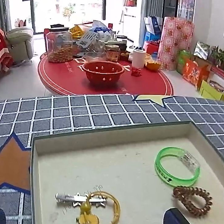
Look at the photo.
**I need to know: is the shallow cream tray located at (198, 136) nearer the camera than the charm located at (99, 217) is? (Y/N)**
N

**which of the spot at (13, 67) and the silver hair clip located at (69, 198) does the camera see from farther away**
From the camera's viewpoint, the farther of the spot at (13, 67) and the silver hair clip located at (69, 198) is the spot at (13, 67).

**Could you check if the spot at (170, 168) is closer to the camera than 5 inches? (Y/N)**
N

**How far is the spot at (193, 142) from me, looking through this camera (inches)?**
From the lens, the spot at (193, 142) is about 13.5 inches away.

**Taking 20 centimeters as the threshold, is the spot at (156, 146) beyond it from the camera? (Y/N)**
Y

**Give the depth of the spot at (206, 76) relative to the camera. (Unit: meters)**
Along the camera's viewing axis, the spot at (206, 76) is 2.118 meters out.

